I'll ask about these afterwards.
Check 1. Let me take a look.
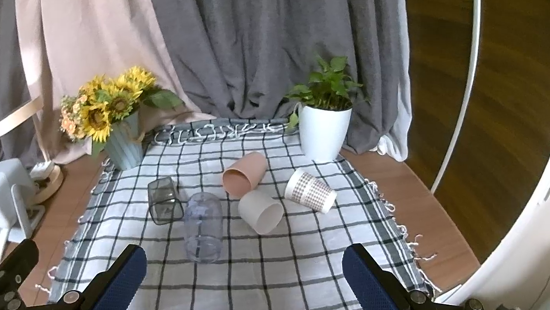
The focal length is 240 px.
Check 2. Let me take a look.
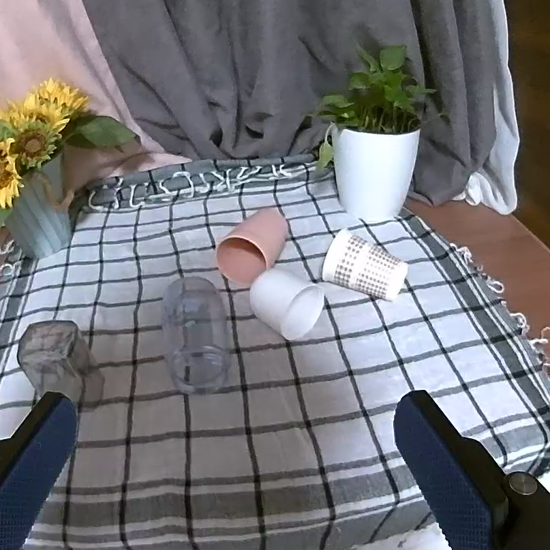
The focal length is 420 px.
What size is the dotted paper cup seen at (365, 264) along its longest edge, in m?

0.100

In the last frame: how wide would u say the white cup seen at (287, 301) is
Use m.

0.083

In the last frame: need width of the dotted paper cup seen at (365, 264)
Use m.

0.061

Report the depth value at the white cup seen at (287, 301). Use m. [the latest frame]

0.429

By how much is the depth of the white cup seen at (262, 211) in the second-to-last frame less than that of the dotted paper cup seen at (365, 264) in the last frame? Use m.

0.074

